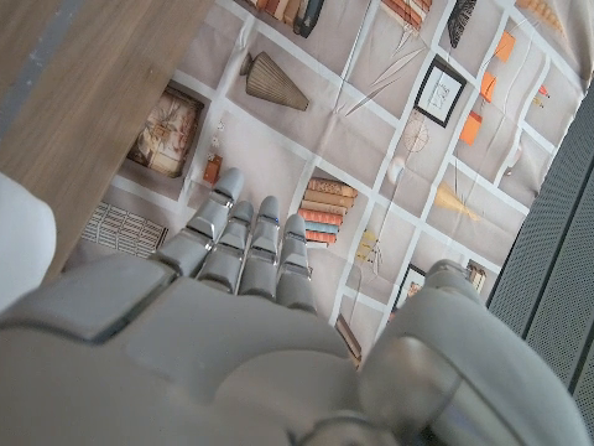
Question: For this image, is the camera closer to the spot at 564,208 or not, when compared with the spot at 161,187?
Answer: No.

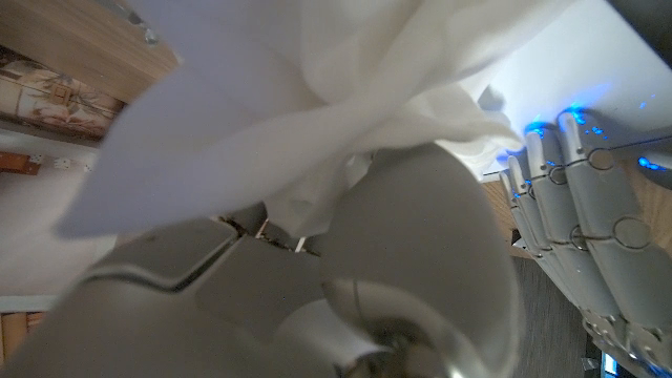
Question: For this image, is the camera closer to the spot at 91,44 or not, when compared with the spot at 74,158?
Answer: Yes.

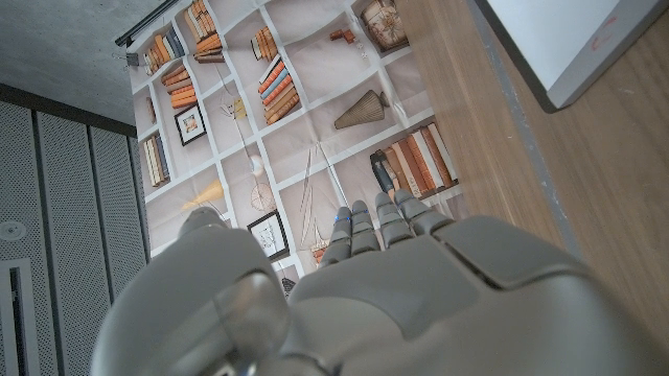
Question: For this image, is the camera closer to the spot at 73,150 or not, when compared with the spot at 148,90?
Answer: No.

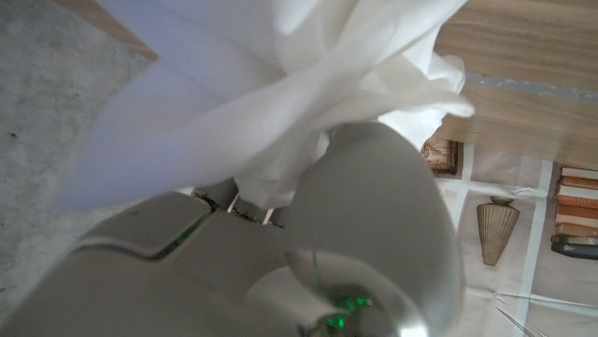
Question: For this image, is the camera closer to the spot at 547,266 or not, when compared with the spot at 64,153?
Answer: No.

